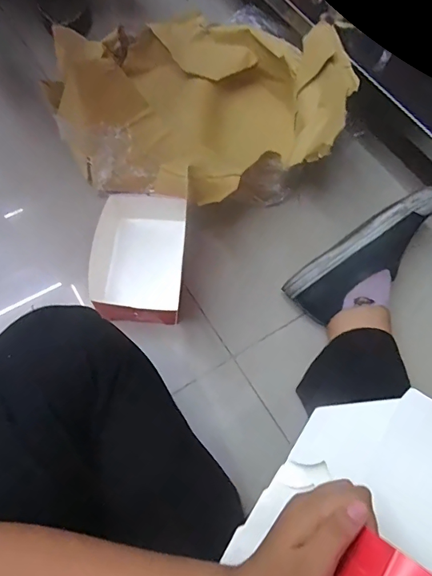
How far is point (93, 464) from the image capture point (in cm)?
42.4

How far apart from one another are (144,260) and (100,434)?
10.34 inches

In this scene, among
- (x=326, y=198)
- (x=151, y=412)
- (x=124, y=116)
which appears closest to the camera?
(x=151, y=412)

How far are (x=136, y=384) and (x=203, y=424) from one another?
0.128m

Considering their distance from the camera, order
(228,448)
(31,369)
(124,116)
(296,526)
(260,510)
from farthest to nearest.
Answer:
(124,116)
(228,448)
(31,369)
(260,510)
(296,526)

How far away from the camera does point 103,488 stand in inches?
16.89

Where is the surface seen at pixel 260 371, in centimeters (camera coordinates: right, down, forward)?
(6.0, 11.2, 56.8)

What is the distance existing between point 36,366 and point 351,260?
406 mm

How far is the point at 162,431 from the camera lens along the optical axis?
46.2 cm

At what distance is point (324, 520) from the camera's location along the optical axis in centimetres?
26.8

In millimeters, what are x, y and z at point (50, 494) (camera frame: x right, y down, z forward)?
(-158, 196, 403)

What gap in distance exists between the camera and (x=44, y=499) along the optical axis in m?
0.402

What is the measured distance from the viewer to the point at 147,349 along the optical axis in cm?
54.7

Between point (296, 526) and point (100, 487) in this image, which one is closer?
point (296, 526)

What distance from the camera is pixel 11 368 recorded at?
1.367 ft

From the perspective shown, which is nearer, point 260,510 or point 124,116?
point 260,510

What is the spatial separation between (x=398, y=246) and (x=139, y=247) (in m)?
0.360

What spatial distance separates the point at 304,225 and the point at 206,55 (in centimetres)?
32.9

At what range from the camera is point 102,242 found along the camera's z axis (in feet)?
1.938

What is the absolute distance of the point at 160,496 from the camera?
0.456 metres

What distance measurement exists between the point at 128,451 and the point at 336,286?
1.094ft

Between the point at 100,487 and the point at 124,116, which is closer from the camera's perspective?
the point at 100,487

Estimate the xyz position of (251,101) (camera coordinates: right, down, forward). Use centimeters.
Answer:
(6.0, -31.2, 70.8)
